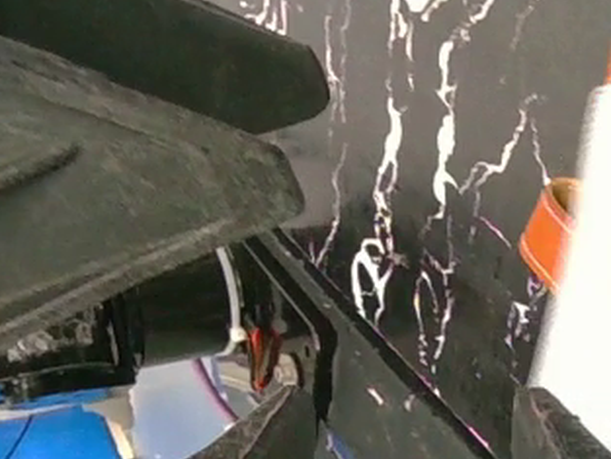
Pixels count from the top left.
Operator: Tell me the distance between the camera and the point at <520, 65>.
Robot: Around 24.1cm
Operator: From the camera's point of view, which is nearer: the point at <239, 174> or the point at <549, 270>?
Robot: The point at <239, 174>
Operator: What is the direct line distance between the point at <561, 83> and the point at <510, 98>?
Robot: Around 2.3cm
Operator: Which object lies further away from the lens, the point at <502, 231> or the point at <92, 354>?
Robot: The point at <92, 354>
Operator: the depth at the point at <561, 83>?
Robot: Around 22.5cm
